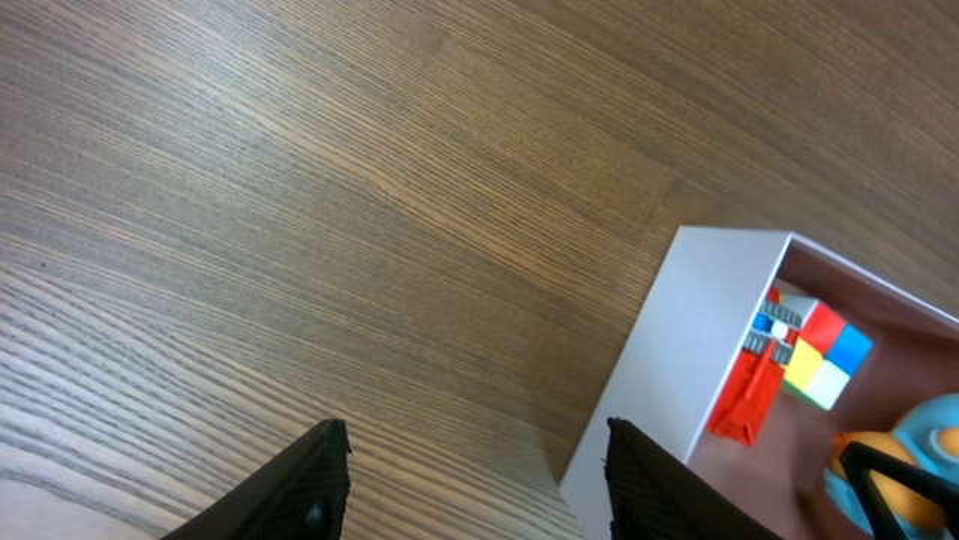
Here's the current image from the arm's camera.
[request] How far in front of the tool tip does the multicoloured cube at pixel (833, 347) sit along the gripper's pointing direction, ignoring sideways offset? (in centimetres)
[reply] About 16.4 centimetres
[request] Are my finger tips less than 20 centimetres off from the blue-and-orange duck toy? Return a boolean.
[reply] False
[request] Sideways distance, fingertips to the multicoloured cube at pixel (833, 347)? (in centimetres)
[reply] Right by 20.8 centimetres
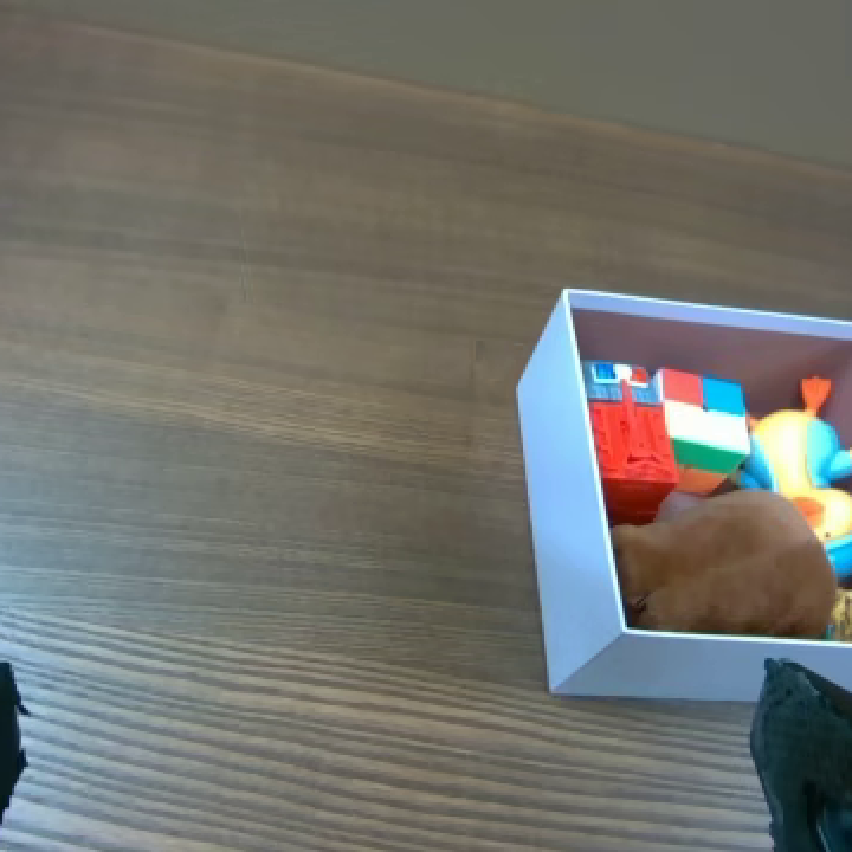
[request] How far in front of the tool tip does the brown plush sit along the gripper's pointing direction, ignoring sideways offset? (in centimetres)
[reply] About 21.8 centimetres
[request] Are my finger tips less than 93 centimetres off from the blue-and-orange duck toy? Return a boolean.
[reply] True
[request] Sideways distance, fingertips to the brown plush? (in centimetres)
[reply] Right by 15.4 centimetres
